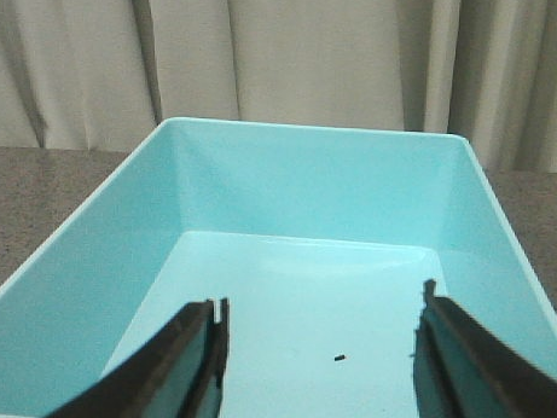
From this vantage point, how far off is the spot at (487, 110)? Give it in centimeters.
65.2 cm
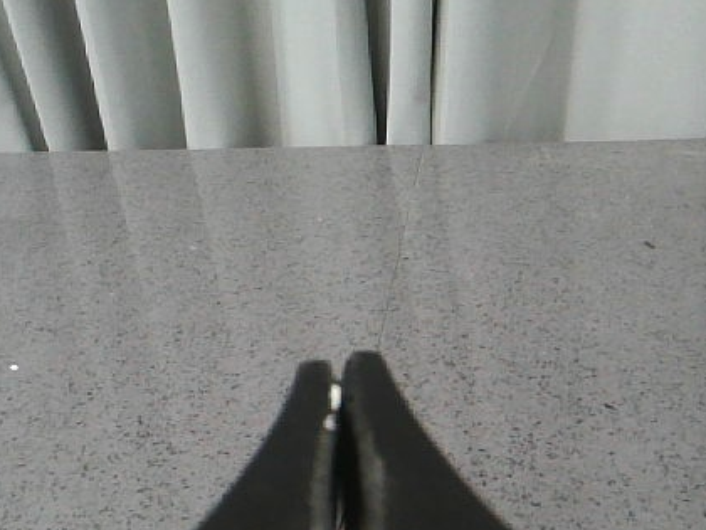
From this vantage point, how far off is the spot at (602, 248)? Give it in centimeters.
56.6 cm
